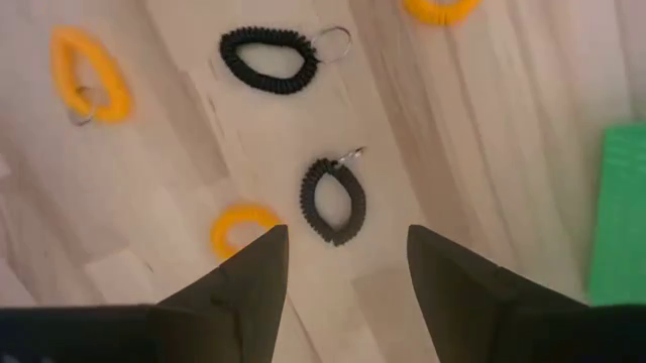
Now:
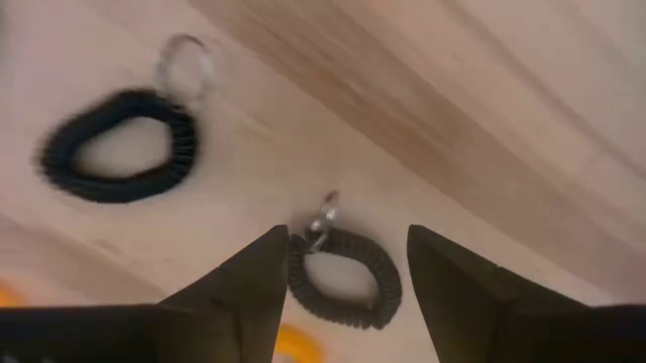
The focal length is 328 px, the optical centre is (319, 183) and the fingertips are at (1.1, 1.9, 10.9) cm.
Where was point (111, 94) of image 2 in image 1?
[285, 29]
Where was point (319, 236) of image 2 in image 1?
[337, 164]
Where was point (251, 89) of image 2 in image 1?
[356, 74]
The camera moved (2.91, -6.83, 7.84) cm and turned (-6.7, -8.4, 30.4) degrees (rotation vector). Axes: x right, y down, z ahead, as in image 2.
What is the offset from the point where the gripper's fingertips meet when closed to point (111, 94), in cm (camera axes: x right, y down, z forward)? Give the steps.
Same point in image 1: (285, 29)
Lens distortion: small
Corrected for the turn = (285, 29) rotated by (6.7, 8.4, -30.4) degrees = (244, 13)
Disparity in x = 244 - 111 = 133 px
Pixels from centre = 244 - 319 = -75 px
Depth = (focal length * move right - pixels from centre * move ahead) / disparity = (328 * 2.91 - (-75) * 7.84) / 133 = (954.48 - (-588)) / 133 = 1542.48 / 133 = 11.6 cm
Right of the camera = (x - centre x) * depth / focal length = (111 - 319) * 11.6 / 328 = -7.4 cm
Down from the camera = (y - centre y) * depth / focal length = (94 - 183) * 11.6 / 328 = -3.1 cm
Offset = (right, down, depth) - fingertips = (-7.4, -3.1, 11.6) - (1.1, 1.9, 10.9) = (-8.5, -5.0, 0.7) cm
Between the fingers? no
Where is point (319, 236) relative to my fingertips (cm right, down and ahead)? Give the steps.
Same point in image 1: (337, 164)
Lens distortion: small
Corrected for the turn = (337, 164) rotated by (6.7, 8.4, -30.4) degrees = (362, 107)
Disparity in y = 107 - 236 = -129 px
Pixels from centre = 107 - 183 = -76 px
Depth = (focal length * move down - pixels from centre * move ahead) / disparity = (328 * (-6.83) - (-76) * 7.84) / (-129) = (-2240.24 - (-595.84)) / (-129) = -1644.4 / (-129) = 12.7 cm
Right of the camera = (x - centre x) * depth / focal length = (319 - 319) * 12.7 / 328 = 0.0 cm
Down from the camera = (y - centre y) * depth / focal length = (236 - 183) * 12.7 / 328 = 2.1 cm
Offset = (right, down, depth) - fingertips = (0.0, 2.1, 12.7) - (1.1, 1.9, 10.9) = (-1.1, 0.2, 1.8) cm
Between the fingers? no
